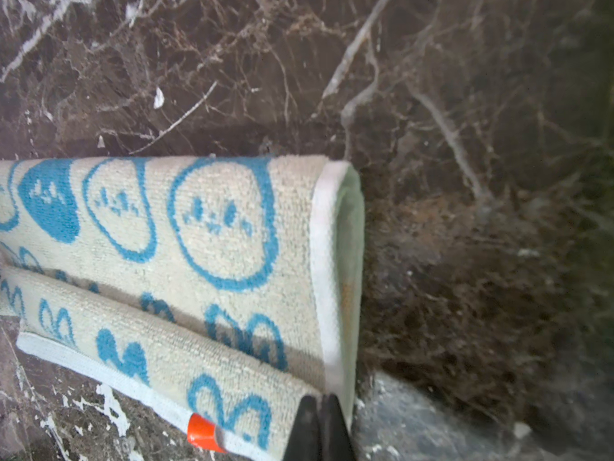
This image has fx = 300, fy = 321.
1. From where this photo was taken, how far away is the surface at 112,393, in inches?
8.0
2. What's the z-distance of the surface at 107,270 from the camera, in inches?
6.1
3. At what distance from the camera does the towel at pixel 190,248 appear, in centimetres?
11.7
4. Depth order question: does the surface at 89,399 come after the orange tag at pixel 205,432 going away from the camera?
Yes.
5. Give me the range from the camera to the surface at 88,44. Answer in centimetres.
16.2
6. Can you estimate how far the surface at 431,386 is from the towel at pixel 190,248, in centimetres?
9.7
